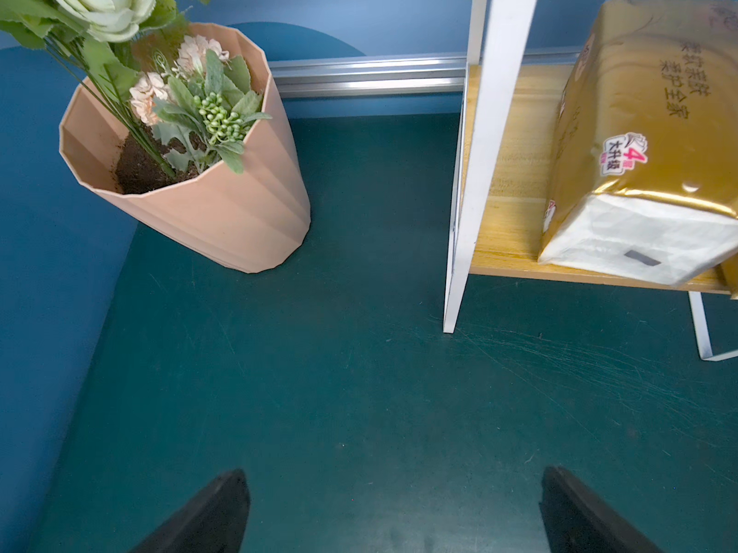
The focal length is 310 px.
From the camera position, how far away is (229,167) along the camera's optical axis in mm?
261

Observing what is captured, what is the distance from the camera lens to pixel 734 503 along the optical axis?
0.257m

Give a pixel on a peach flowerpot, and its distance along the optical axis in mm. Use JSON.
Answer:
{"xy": [205, 205], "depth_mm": 278}

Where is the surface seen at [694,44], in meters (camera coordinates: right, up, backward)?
(0.170, 0.114, -0.152)

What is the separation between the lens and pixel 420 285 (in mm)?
383

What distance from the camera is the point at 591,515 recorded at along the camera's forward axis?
63 mm

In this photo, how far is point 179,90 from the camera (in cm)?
24.4

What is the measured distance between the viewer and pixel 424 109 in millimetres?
471

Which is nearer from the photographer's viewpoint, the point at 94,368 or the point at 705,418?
the point at 705,418

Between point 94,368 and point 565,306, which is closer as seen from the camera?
point 565,306

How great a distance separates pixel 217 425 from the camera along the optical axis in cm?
36.5

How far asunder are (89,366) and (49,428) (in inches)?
2.73

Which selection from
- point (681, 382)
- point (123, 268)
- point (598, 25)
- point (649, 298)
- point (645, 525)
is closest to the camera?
point (598, 25)

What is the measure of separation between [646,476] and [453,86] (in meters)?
0.474

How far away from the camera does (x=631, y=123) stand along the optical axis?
5.61 inches

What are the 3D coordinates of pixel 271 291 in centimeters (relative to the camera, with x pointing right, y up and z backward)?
(-12.4, -2.0, -41.3)

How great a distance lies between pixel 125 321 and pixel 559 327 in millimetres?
547

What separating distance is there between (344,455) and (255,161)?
0.286m
